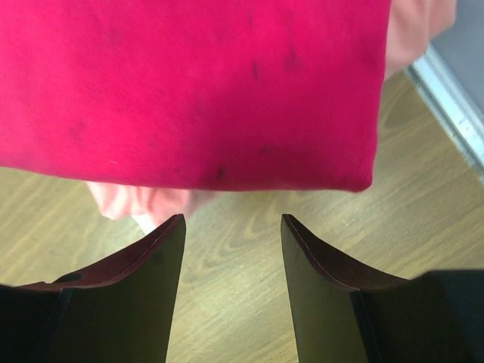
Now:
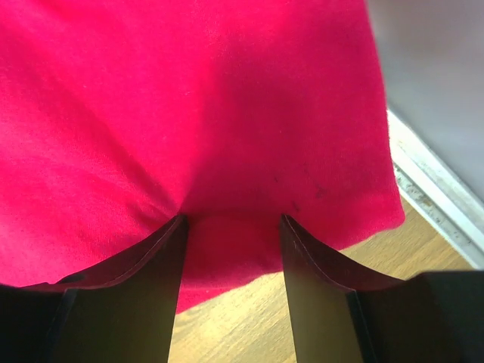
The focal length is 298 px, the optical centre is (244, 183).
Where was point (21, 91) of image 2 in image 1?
out of view
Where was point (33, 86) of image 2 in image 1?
out of view
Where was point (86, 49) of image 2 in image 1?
out of view
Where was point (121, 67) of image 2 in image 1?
out of view
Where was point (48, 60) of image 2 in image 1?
out of view
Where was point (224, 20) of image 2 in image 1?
out of view
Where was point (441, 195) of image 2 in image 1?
out of view
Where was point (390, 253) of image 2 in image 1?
[439, 214]
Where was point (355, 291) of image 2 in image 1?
on the gripper
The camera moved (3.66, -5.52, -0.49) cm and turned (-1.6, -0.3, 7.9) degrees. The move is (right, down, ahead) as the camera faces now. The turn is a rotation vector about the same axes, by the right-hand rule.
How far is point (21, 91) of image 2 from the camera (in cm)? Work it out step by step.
Match in image 1: out of view, so can't triangulate
Depth by eye ~ 14.3 cm
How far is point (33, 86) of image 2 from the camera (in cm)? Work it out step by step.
Match in image 1: out of view, so can't triangulate
Depth by eye ~ 14.4 cm
